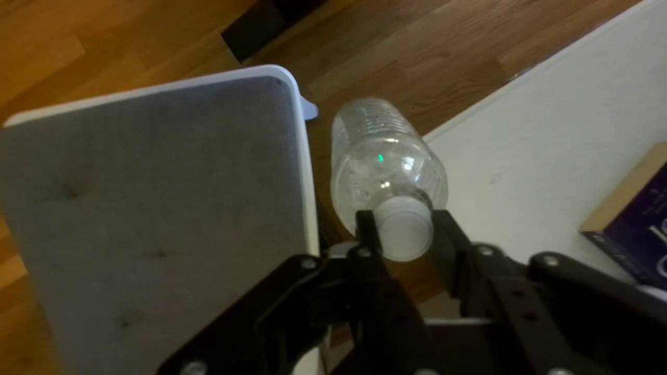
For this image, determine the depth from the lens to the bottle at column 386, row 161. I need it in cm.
19.5 cm

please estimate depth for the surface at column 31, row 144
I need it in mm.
506 mm

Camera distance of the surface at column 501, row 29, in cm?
94.2 cm

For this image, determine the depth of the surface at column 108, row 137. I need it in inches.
19.9 in

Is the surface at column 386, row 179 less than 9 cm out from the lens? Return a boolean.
false

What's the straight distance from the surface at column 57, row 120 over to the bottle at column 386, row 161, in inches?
19.8 in

